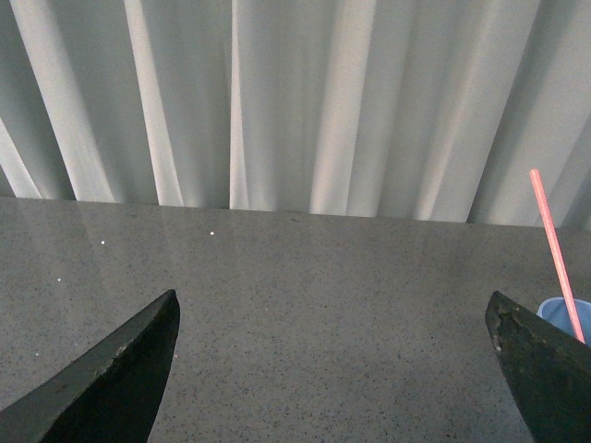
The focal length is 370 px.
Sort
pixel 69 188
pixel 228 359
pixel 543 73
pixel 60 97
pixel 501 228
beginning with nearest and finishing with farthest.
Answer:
pixel 228 359 < pixel 543 73 < pixel 60 97 < pixel 501 228 < pixel 69 188

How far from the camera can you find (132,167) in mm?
688

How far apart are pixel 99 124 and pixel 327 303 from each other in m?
0.478

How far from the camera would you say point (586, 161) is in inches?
23.20

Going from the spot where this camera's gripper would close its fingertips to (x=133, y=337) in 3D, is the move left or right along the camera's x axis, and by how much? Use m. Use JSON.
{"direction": "left", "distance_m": 0.043}

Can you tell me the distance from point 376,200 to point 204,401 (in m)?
0.446

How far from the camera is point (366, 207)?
678 mm

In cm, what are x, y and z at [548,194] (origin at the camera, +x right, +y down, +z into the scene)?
(43.5, -5.6, 62.4)

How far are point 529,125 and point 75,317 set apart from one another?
70.2 cm

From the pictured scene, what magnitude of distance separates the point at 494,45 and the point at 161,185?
0.569m

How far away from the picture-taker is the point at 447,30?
515 mm

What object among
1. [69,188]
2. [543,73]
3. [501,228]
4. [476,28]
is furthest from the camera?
[69,188]

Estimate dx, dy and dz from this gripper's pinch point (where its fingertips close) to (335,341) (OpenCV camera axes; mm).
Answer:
(39, 112, 327)

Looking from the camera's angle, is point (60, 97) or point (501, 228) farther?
point (501, 228)

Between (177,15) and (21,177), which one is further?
(21,177)

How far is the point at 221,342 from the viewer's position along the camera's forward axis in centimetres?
42.2

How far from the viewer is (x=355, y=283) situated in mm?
517

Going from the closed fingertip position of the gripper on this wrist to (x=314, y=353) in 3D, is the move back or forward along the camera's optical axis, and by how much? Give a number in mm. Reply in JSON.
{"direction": "forward", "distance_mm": 312}

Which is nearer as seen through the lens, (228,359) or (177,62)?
(228,359)

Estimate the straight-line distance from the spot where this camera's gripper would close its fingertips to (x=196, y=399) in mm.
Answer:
317

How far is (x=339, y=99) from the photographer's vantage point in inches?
21.98

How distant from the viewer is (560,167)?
587mm

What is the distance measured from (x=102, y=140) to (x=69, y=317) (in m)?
0.323

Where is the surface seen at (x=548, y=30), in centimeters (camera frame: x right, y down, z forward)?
(35.0, -27.0, 50.3)

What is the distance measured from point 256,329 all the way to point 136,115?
1.380ft

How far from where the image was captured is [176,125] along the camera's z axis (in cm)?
59.2

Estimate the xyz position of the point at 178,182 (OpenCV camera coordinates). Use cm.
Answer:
(-20.6, -7.9, 65.2)
